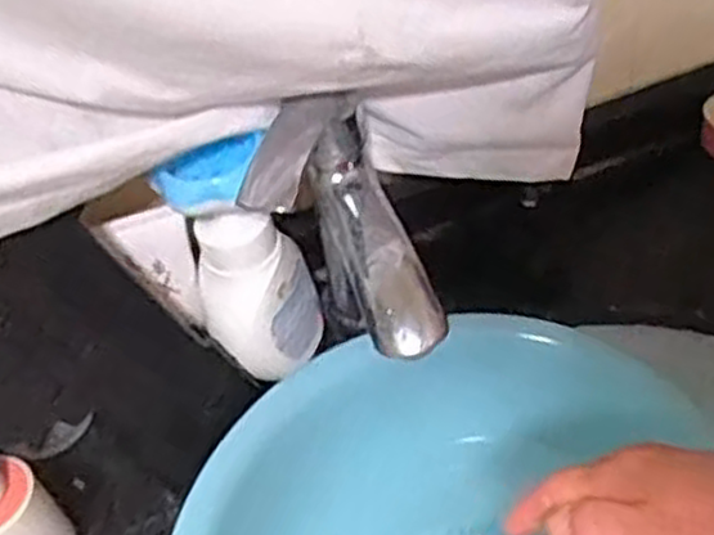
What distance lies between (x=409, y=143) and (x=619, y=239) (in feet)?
0.594

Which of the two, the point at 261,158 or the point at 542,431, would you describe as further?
the point at 542,431

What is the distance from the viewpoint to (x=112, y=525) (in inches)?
22.93

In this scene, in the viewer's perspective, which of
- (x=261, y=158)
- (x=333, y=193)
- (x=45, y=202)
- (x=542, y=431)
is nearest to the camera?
(x=45, y=202)

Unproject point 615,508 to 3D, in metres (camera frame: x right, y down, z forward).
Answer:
(0.115, 0.107, 0.402)

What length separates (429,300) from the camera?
52.0 cm

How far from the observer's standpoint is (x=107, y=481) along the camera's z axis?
1.964ft

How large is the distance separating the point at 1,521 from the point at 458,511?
27.6cm

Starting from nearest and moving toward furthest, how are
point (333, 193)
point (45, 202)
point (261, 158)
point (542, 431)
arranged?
point (45, 202)
point (261, 158)
point (333, 193)
point (542, 431)

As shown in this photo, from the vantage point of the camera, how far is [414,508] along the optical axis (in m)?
0.643

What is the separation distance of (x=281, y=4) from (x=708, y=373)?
1.205ft

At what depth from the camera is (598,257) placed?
0.646 metres

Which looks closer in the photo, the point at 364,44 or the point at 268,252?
the point at 364,44

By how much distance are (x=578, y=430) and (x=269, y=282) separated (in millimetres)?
232

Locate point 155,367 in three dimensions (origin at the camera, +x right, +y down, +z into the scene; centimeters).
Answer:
(-11.0, 5.5, 55.2)

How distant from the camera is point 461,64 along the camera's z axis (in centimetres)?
50.7

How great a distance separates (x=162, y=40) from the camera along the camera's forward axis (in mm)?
439

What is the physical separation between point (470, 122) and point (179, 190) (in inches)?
7.31

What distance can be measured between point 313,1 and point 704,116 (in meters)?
0.364

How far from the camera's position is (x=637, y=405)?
604mm

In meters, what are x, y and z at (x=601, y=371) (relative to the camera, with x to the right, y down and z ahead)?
(0.166, 0.071, 0.608)

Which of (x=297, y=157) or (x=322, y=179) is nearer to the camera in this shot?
(x=297, y=157)

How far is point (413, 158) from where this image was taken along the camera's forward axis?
0.597 metres
